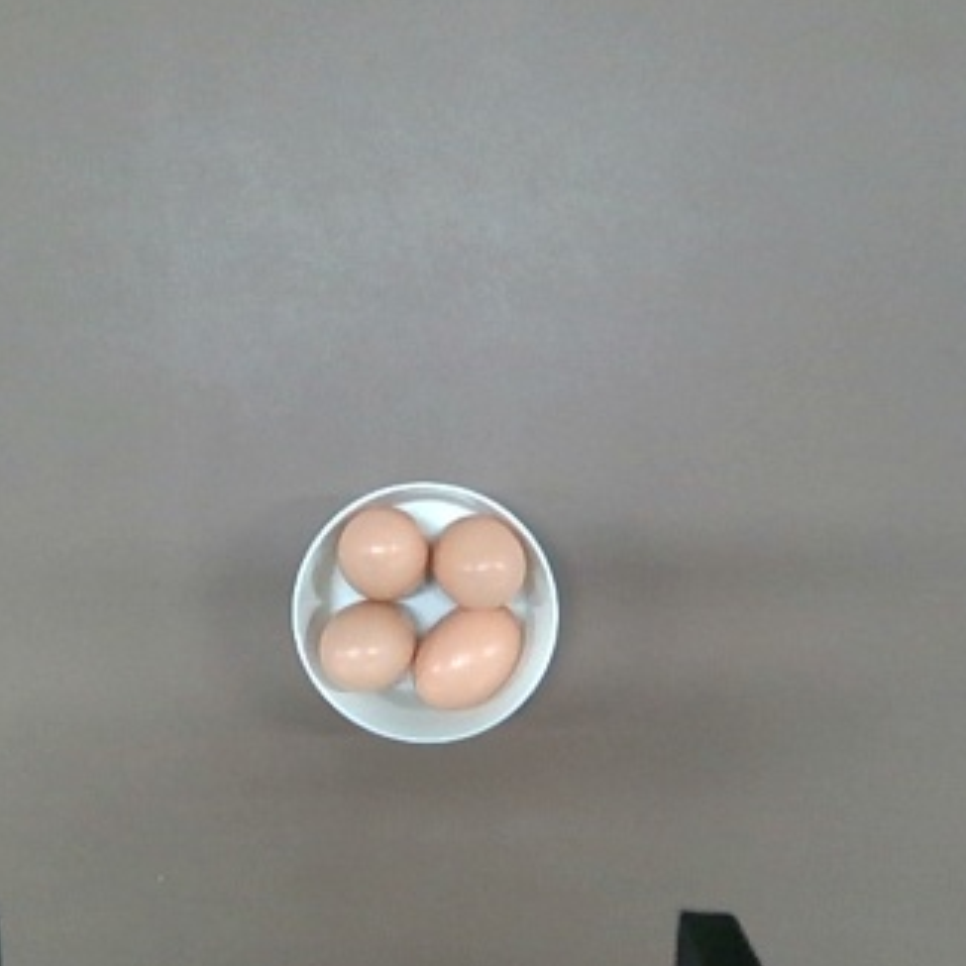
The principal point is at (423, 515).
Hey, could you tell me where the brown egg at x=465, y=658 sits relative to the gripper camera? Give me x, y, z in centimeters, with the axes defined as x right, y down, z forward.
[1.9, 6.4, 51.6]
